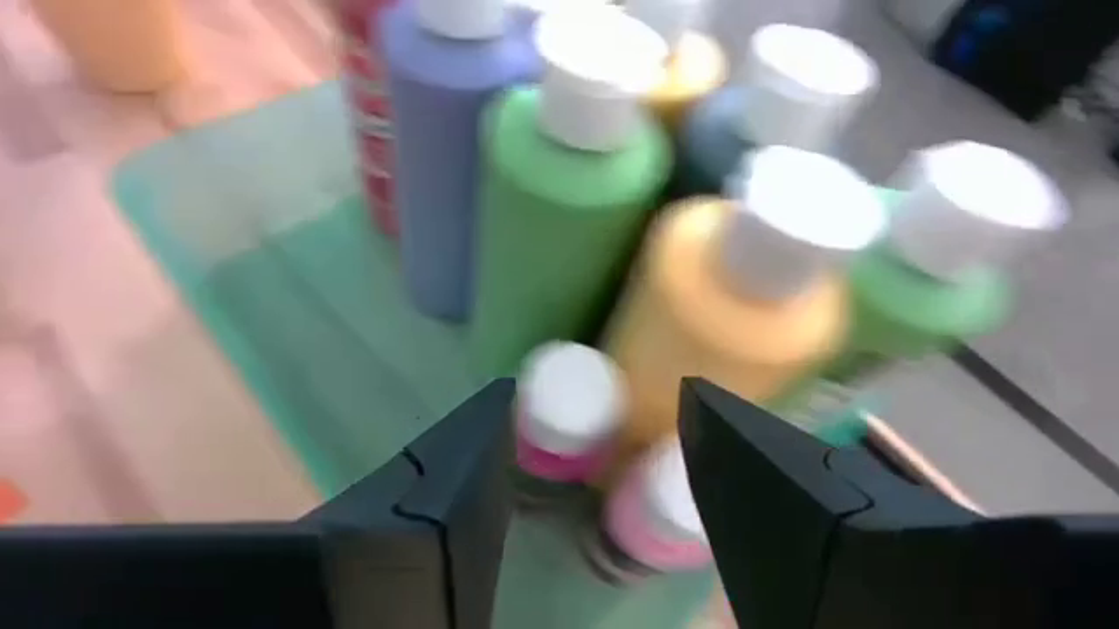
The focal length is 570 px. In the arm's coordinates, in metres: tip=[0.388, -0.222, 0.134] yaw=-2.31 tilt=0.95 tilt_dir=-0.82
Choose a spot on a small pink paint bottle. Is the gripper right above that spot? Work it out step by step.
Small pink paint bottle: pixel (569, 383)
Spot straight below the gripper: (541, 546)
Offset right in the image: about -0.003 m
Offset up in the image: about 0.023 m
Image right, in the arm's axes = (cos(yaw), sin(yaw)) = (cos(-2.31), sin(-2.31)) = (-0.674, -0.739)
Image up, in the arm's axes = (-sin(yaw), cos(yaw)) = (0.739, -0.674)
Move = offset right * image right + offset up * image up = -0.003 * (-0.674, -0.739) + 0.023 * (0.739, -0.674) = (0.019, -0.013) m
Goal = tip + move = (0.388, -0.222) + (0.019, -0.013) = (0.407, -0.235) m
Distance to move = sqrt(0.019^2 + (-0.013)^2) = 0.023 m
Lined up (within 0.02 m)? 0.023 >= 0.02, so no
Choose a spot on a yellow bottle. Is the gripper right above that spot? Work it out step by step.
Yellow bottle: pixel (731, 311)
Spot straight below the gripper: (541, 546)
Offset right in the image: about 0.029 m
Offset up in the image: about 0.026 m
Image right, in the arm's axes = (cos(yaw), sin(yaw)) = (cos(-2.31), sin(-2.31)) = (-0.674, -0.739)
Image up, in the arm's axes = (-sin(yaw), cos(yaw)) = (0.739, -0.674)
Move = offset right * image right + offset up * image up = 0.029 * (-0.674, -0.739) + 0.026 * (0.739, -0.674) = (0.000, -0.039) m
Goal = tip + move = (0.388, -0.222) + (0.000, -0.039) = (0.388, -0.261) m
Distance to move = sqrt(0.000^2 + (-0.039)^2) = 0.039 m
Lined up (within 0.02 m)? 0.039 >= 0.02, so no
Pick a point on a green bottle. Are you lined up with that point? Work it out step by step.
Green bottle: pixel (577, 147)
Spot straight below the gripper: (541, 546)
Offset right in the image: about -0.006 m (measured parallel to the ground, though from here the point appears right of the landing spot)
Offset up in the image: about 0.065 m
Image right, in the arm's axes = (cos(yaw), sin(yaw)) = (cos(-2.31), sin(-2.31)) = (-0.674, -0.739)
Image up, in the arm's axes = (-sin(yaw), cos(yaw)) = (0.739, -0.674)
Move = offset right * image right + offset up * image up = -0.006 * (-0.674, -0.739) + 0.065 * (0.739, -0.674) = (0.052, -0.039) m
Goal = tip + move = (0.388, -0.222) + (0.052, -0.039) = (0.440, -0.261) m
Distance to move = sqrt(0.052^2 + (-0.039)^2) = 0.065 m
Lined up (within 0.02 m)? 0.065 >= 0.02, so no
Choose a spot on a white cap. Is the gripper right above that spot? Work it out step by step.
White cap: pixel (981, 200)
Spot straight below the gripper: (541, 546)
Offset right in the image: about 0.082 m
Offset up in the image: about 0.044 m
Image right, in the arm's axes = (cos(yaw), sin(yaw)) = (cos(-2.31), sin(-2.31)) = (-0.674, -0.739)
Image up, in the arm's axes = (-sin(yaw), cos(yaw)) = (0.739, -0.674)
Move = offset right * image right + offset up * image up = 0.082 * (-0.674, -0.739) + 0.044 * (0.739, -0.674) = (-0.023, -0.090) m
Goal = tip + move = (0.388, -0.222) + (-0.023, -0.090) = (0.365, -0.312) m
Distance to move = sqrt((-0.023)^2 + (-0.090)^2) = 0.093 m
Lined up (within 0.02 m)? 0.093 >= 0.02, so no
